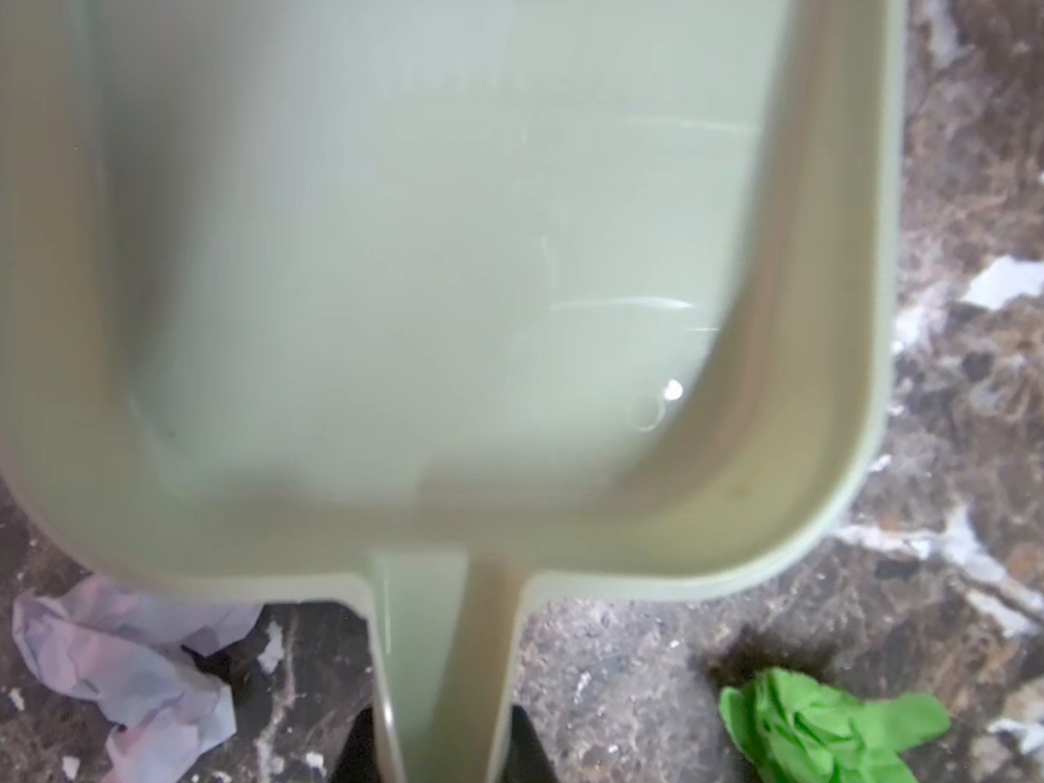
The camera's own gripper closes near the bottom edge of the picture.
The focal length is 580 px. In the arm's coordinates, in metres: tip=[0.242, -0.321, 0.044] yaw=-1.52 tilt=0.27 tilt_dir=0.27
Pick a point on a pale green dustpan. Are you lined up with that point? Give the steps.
Pale green dustpan: at (438, 220)
Spot straight below the gripper: (446, 625)
Error right in the picture ~ 0.000 m
Error up in the picture ~ 0.078 m
Picture right, in the arm's axes = (cos(yaw), sin(yaw)) = (cos(-1.52), sin(-1.52)) = (0.051, -0.999)
Picture up, in the arm's axes = (-sin(yaw), cos(yaw)) = (0.999, 0.051)
Move = error right * picture right + error up * picture up = 0.000 * (0.051, -0.999) + 0.078 * (0.999, 0.051) = (0.078, 0.004) m
Target = tip + move = (0.242, -0.321) + (0.078, 0.004) = (0.320, -0.317) m
Distance to move = sqrt(0.078**2 + 0.004**2) = 0.078 m
Lined up (within 0.02 m)? 0.078 >= 0.02, so no
